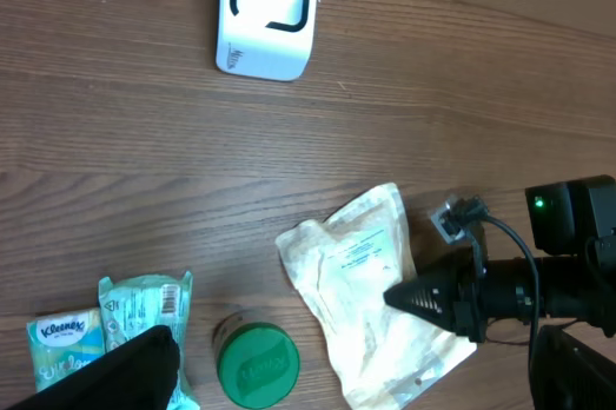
Measuring in pixels up from the bottom edge of the photo, is the white barcode scanner at a lesser height than the white pouch?
Options: no | yes
no
If this photo were rotated 180 degrees, which would then sit nearer the bottom edge, the white pouch or the white barcode scanner?
Options: the white pouch | the white barcode scanner
the white barcode scanner
Answer true or false: in the wrist camera view, the gripper is to the right of the white barcode scanner.
Options: true | false
true
